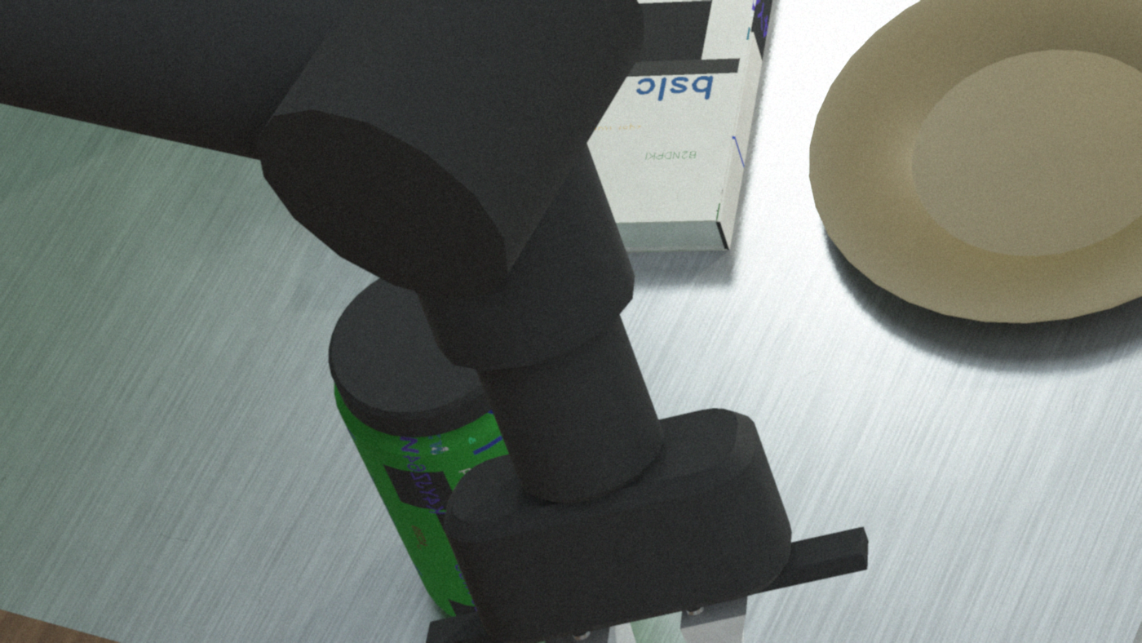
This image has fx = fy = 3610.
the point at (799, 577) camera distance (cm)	102.3
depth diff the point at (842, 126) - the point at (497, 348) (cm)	55.3
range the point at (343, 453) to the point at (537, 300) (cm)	54.4
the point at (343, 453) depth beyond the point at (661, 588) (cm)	48.3
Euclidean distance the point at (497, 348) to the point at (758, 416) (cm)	49.7
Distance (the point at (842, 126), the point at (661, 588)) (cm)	54.1
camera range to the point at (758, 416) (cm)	145.6
